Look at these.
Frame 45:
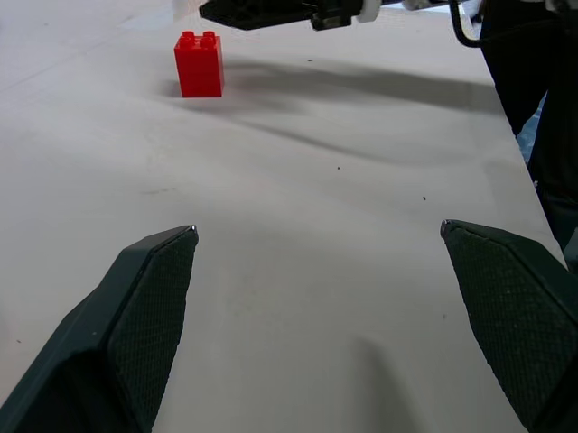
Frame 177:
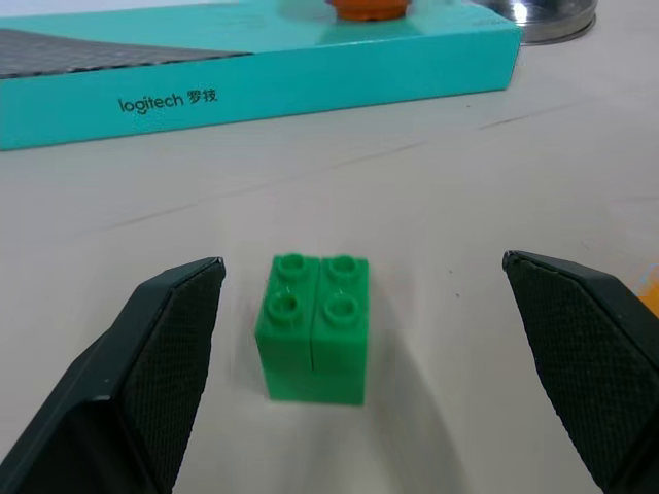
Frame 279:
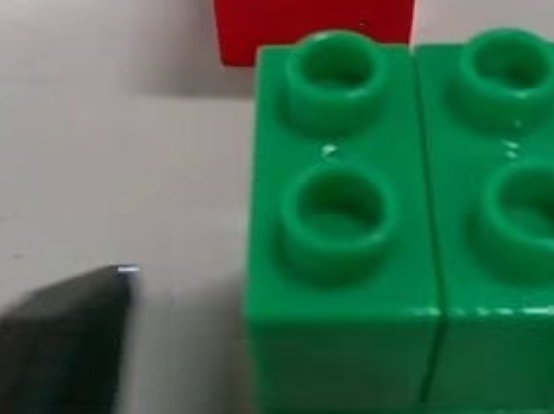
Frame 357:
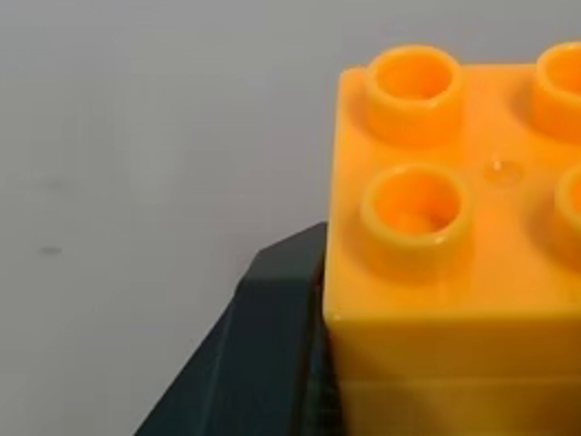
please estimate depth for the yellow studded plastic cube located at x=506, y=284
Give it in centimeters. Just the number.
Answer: 7.1
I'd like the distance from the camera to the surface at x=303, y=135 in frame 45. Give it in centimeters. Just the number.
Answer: 23.6
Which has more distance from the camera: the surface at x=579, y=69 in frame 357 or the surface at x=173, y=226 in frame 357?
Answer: surface at x=173, y=226 in frame 357
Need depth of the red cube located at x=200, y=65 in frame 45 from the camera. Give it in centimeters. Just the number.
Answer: 25.6
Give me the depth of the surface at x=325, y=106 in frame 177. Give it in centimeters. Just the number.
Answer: 29.1
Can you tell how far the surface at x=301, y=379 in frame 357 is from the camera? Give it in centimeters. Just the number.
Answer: 6.8
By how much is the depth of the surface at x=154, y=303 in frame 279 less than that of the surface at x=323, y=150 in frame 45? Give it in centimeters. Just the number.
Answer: 12.1
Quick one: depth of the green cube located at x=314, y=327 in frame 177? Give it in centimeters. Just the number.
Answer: 11.5
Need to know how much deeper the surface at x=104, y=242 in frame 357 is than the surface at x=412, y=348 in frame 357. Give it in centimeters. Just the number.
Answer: 6.2
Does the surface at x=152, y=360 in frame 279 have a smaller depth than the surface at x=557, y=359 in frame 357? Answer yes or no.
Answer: no
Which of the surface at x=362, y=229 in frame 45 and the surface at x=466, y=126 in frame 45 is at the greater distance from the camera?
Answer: surface at x=466, y=126 in frame 45
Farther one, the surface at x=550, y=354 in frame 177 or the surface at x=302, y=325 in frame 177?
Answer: surface at x=302, y=325 in frame 177
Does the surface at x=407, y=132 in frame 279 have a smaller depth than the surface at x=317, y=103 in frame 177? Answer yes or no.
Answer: yes
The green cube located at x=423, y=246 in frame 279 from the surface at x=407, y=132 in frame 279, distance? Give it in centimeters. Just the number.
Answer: 1.4
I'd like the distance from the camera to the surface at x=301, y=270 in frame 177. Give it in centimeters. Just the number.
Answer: 12.6
